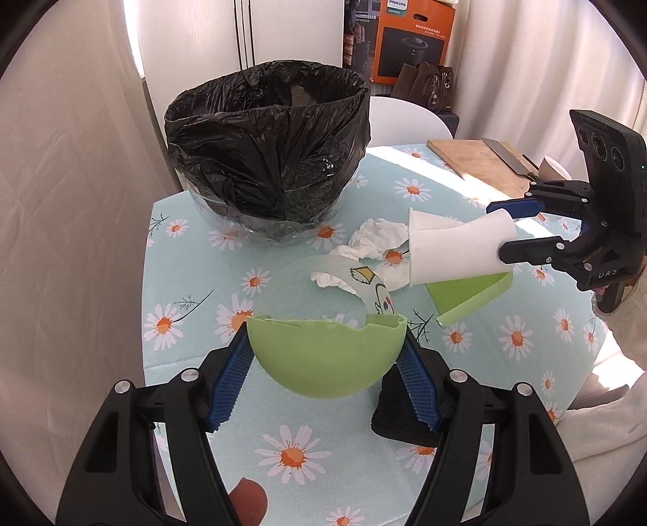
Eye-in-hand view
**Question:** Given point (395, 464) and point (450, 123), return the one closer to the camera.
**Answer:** point (395, 464)

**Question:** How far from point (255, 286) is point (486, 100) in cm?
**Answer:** 121.1 centimeters

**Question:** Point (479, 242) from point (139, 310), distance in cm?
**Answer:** 74.5 centimeters

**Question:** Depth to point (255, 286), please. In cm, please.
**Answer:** 28.8 centimeters

